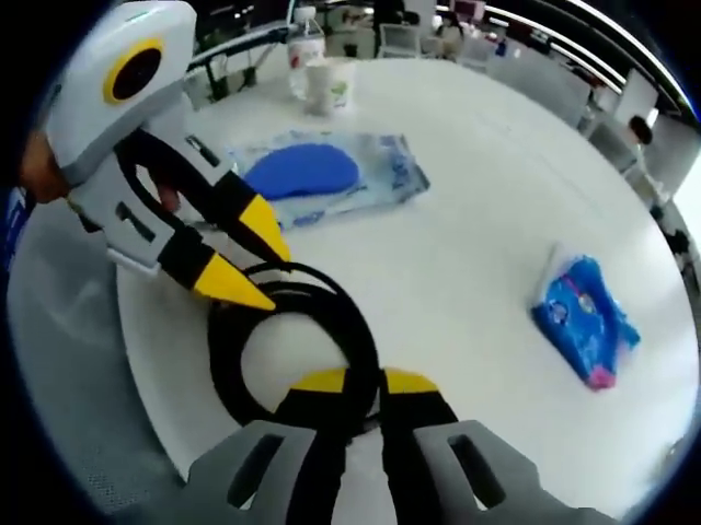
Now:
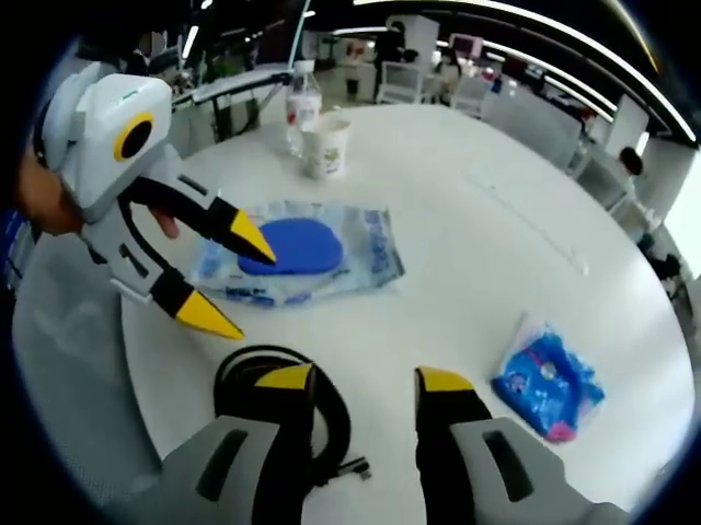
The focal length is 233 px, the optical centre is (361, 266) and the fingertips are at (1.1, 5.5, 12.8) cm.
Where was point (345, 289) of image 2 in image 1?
[363, 205]
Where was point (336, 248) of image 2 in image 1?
[351, 168]
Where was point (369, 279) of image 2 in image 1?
[390, 194]
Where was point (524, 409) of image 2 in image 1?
[565, 345]
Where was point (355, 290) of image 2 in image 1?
[374, 206]
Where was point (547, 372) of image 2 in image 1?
[585, 305]
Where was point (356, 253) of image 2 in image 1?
[373, 172]
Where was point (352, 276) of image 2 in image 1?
[370, 192]
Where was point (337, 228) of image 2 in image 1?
[351, 150]
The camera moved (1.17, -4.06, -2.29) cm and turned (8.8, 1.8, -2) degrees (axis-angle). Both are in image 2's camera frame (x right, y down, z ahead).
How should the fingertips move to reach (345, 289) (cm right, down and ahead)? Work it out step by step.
Same point in image 1: (363, 205)
Lens distortion: small
Corrected for the turn = (363, 205) rotated by (-8.8, -1.8, 2) degrees = (357, 242)
Parallax in y = 242 - 289 = -47 px
Pixels from centre = 242 - 266 = -24 px
Depth = (focal length × move down - pixels from centre × move ahead) / parallax = (233 × (-4.06) - (-24) × (-2.29)) / (-47) = (-945.98 - 54.96) / (-47) = -1000.94 / (-47) = 21.3 cm
Right of the camera = (x - centre x) × depth / focal length = (345 - 361) × 21.3 / 233 = -1.5 cm
Down from the camera = (y - centre y) × depth / focal length = (289 - 266) × 21.3 / 233 = 2.1 cm
From the fingertips = (right, down, depth) - fingertips = (-1.5, 2.1, 21.3) - (1.1, 5.5, 12.8) = (-2.6, -3.4, 8.5) cm
Between the fingers? no
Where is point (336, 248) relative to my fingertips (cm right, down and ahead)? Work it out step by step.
Same point in image 1: (351, 168)
Lens distortion: too large to triangulate
Depth ≈ 22.9 cm
Right of the camera = (x - centre x) × depth / focal length = (336 - 361) × 22.9 / 233 = -2.5 cm
Down from the camera = (y - centre y) × depth / focal length = (248 - 266) × 22.9 / 233 = -1.8 cm
From the fingertips = (right, down, depth) - fingertips = (-2.5, -1.8, 22.9) - (1.1, 5.5, 12.8) = (-3.6, -7.3, 10.1) cm
Between the fingers? no
